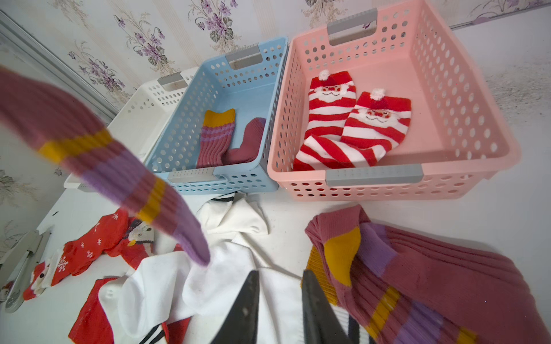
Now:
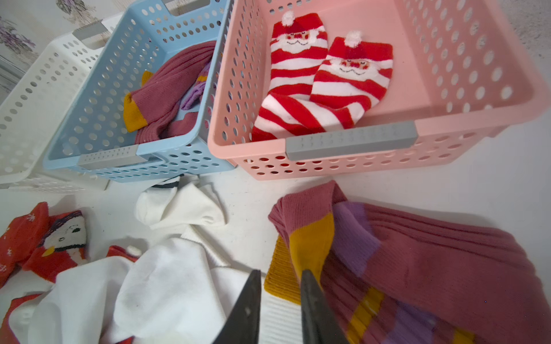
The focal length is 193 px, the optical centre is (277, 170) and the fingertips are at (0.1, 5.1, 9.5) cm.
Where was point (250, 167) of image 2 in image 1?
[293, 189]
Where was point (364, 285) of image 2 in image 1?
[383, 285]
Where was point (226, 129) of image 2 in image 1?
[278, 159]
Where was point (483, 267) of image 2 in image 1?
[483, 281]
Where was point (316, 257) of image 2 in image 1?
[344, 263]
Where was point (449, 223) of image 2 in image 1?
[456, 246]
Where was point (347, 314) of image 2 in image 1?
[368, 310]
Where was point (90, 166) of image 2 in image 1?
[176, 180]
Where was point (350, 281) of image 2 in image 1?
[372, 282]
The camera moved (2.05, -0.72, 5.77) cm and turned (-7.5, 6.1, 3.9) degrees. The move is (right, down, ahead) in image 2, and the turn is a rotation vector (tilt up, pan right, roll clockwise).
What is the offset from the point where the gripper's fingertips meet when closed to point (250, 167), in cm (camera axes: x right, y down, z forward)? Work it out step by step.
In image 1: (293, 189)
Lens distortion: small
With the camera's turn undone = (293, 189) rotated by (7.5, -6.1, -3.9) degrees = (273, 163)
Parallax in x = 273 - 250 = 23 px
Pixels from centre = 273 - 277 = -4 px
Depth = (focal length × move right - pixels from centre × move ahead) / parallax = (193 × 2.05 - (-4) × 5.77) / 23 = (395.65 - (-23.08)) / 23 = 418.73 / 23 = 18.2 cm
Right of the camera = (x - centre x) × depth / focal length = (250 - 277) × 18.2 / 193 = -2.5 cm
Down from the camera = (y - centre y) × depth / focal length = (167 - 170) × 18.2 / 193 = -0.3 cm
Offset = (right, down, depth) - fingertips = (-2.5, -0.3, 18.2) - (0.1, 5.1, 9.5) = (-2.6, -5.4, 8.7) cm
Between the fingers? no
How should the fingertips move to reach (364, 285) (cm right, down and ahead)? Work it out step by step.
In image 1: (383, 285)
Lens distortion: small
With the camera's turn undone = (383, 285) rotated by (7.5, -6.1, -3.9) degrees = (358, 243)
Parallax in y = 243 - 285 = -42 px
Pixels from centre = 243 - 170 = 73 px
Depth = (focal length × move down - pixels from centre × move ahead) / parallax = (193 × (-0.72) - 73 × 5.77) / (-42) = (-138.96 - 421.21) / (-42) = -560.17 / (-42) = 13.3 cm
Right of the camera ≈ 6.0 cm
Down from the camera ≈ 7.4 cm
Offset = (right, down, depth) - fingertips = (6.0, 7.4, 13.3) - (0.1, 5.1, 9.5) = (5.9, 2.3, 3.8) cm
Between the fingers? no
